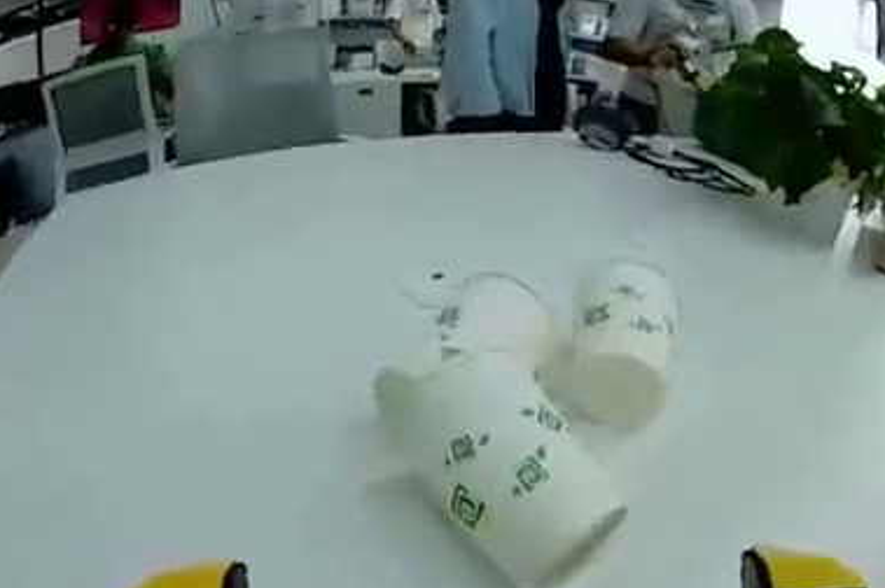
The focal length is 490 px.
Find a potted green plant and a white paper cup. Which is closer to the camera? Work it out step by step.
Potted green plant: pixel (802, 124), depth ≈ 52.7 cm
White paper cup: pixel (496, 456), depth ≈ 17.5 cm
Compare the depths: 17.5 < 52.7
Closer to the camera: white paper cup
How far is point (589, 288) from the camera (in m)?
0.300
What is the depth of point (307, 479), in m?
0.222
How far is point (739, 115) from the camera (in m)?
0.626
